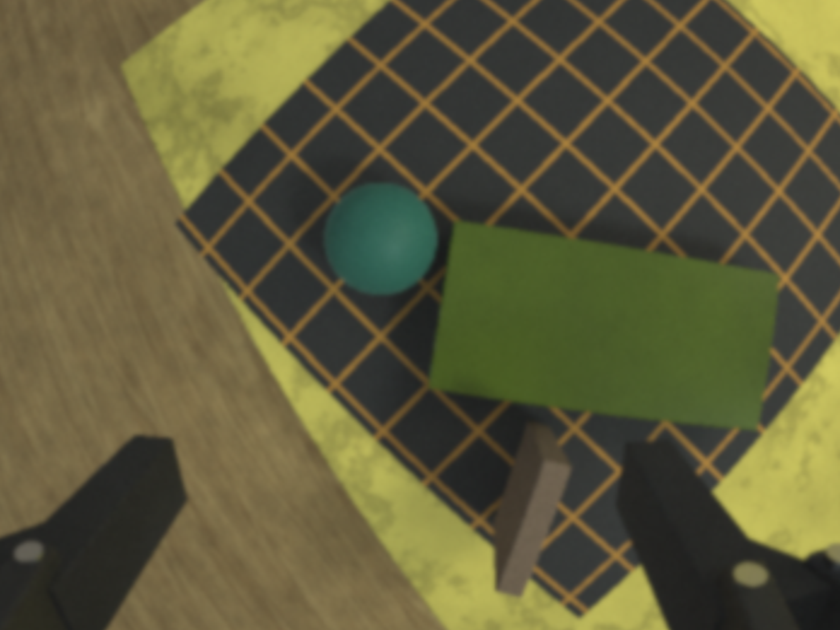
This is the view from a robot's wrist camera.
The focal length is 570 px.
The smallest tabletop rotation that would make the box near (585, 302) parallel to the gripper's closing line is 9 degrees.
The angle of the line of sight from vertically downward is 7 degrees.
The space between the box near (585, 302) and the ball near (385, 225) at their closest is 0.8 centimetres.
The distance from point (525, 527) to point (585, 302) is 11.1 centimetres.
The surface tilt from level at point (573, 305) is 0 degrees.
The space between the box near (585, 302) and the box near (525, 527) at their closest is 1.4 centimetres.
